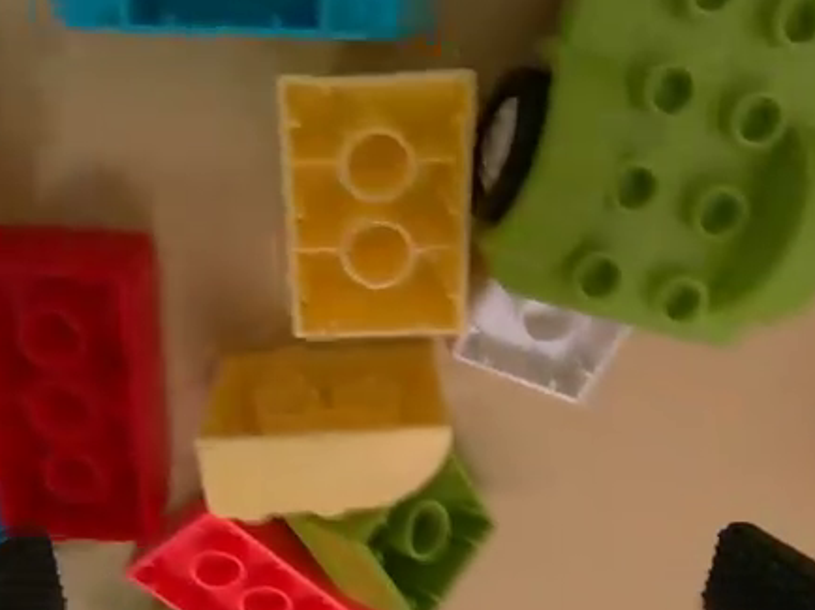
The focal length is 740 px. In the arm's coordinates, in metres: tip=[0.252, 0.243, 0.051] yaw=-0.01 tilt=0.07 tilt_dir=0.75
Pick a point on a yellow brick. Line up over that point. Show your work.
Yellow brick: pixel (378, 265)
Going straight down, the gripper lands at: (367, 323)
Error right in the image: about 0.002 m
Error up in the image: about 0.022 m
Image right, in the arm's axes = (cos(yaw), sin(yaw)) = (cos(-0.01), sin(-0.01)) = (1.000, -0.010)
Image up, in the arm's axes = (-sin(yaw), cos(yaw)) = (0.010, 1.000)
Move = error right * image right + error up * image up = 0.002 * (1.000, -0.010) + 0.022 * (0.010, 1.000) = (0.002, 0.022) m
Target = tip + move = (0.252, 0.243) + (0.002, 0.022) = (0.254, 0.265) m
Distance to move = sqrt(0.002^2 + 0.022^2) = 0.022 m
Lined up to begin with (within 0.02 m)? 0.022 >= 0.02, so no
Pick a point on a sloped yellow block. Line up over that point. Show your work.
Sloped yellow block: pixel (327, 434)
Going straight down, the gripper lands at: (367, 323)
Error right in the image: about -0.009 m
Error up in the image: about -0.010 m
Image right, in the arm's axes = (cos(yaw), sin(yaw)) = (cos(-0.01), sin(-0.01)) = (1.000, -0.010)
Image up, in the arm's axes = (-sin(yaw), cos(yaw)) = (0.010, 1.000)
Move = error right * image right + error up * image up = -0.009 * (1.000, -0.010) + (-0.010) * (0.010, 1.000) = (-0.009, -0.010) m
Target = tip + move = (0.252, 0.243) + (-0.009, -0.010) = (0.243, 0.233) m
Distance to move = sqrt((-0.009)^2 + (-0.010)^2) = 0.013 m
Lined up to begin with (within 0.02 m)? 0.013 < 0.02, so yes
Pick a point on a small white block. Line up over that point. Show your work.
Small white block: pixel (539, 340)
Going straight down, the gripper lands at: (367, 323)
Error right in the image: about 0.037 m
Error up in the image: about -0.001 m
Image right, in the arm's axes = (cos(yaw), sin(yaw)) = (cos(-0.01), sin(-0.01)) = (1.000, -0.010)
Image up, in the arm's axes = (-sin(yaw), cos(yaw)) = (0.010, 1.000)
Move = error right * image right + error up * image up = 0.037 * (1.000, -0.010) + (-0.001) * (0.010, 1.000) = (0.037, -0.001) m
Target = tip + move = (0.252, 0.243) + (0.037, -0.001) = (0.289, 0.242) m
Distance to move = sqrt(0.037^2 + (-0.001)^2) = 0.037 m
Lined up to begin with (within 0.02 m)? 0.037 >= 0.02, so no
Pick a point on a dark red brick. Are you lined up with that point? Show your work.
Dark red brick: pixel (62, 383)
Going straight down, the gripper lands at: (367, 323)
Error right in the image: about -0.060 m
Error up in the image: about -0.001 m
Image right, in the arm's axes = (cos(yaw), sin(yaw)) = (cos(-0.01), sin(-0.01)) = (1.000, -0.010)
Image up, in the arm's axes = (-sin(yaw), cos(yaw)) = (0.010, 1.000)
Move = error right * image right + error up * image up = -0.060 * (1.000, -0.010) + (-0.001) * (0.010, 1.000) = (-0.060, 0.000) m
Target = tip + move = (0.252, 0.243) + (-0.060, 0.000) = (0.192, 0.243) m
Distance to move = sqrt((-0.060)^2 + 0.000^2) = 0.060 m
Lined up (within 0.02 m)? 0.060 >= 0.02, so no
